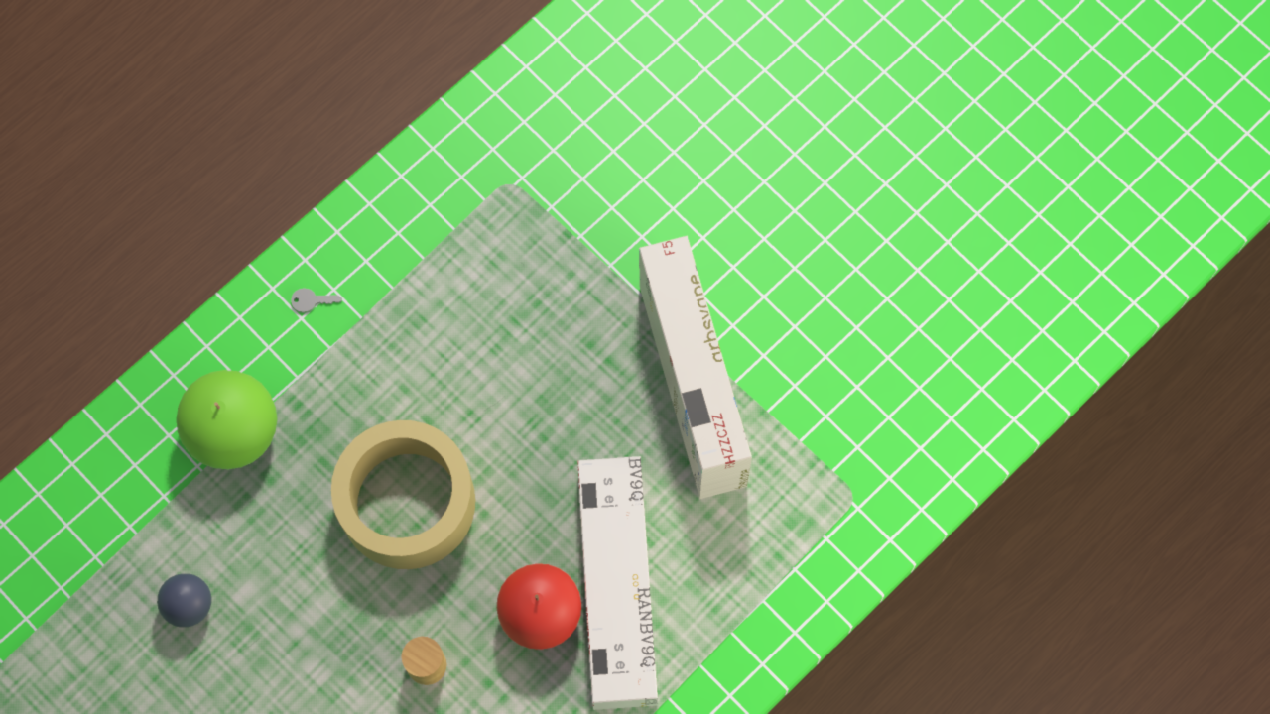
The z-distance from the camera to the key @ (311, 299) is one hundred eighty centimetres.
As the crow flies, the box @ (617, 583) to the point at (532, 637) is seven centimetres.
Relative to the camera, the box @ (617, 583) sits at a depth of one hundred seventy centimetres.
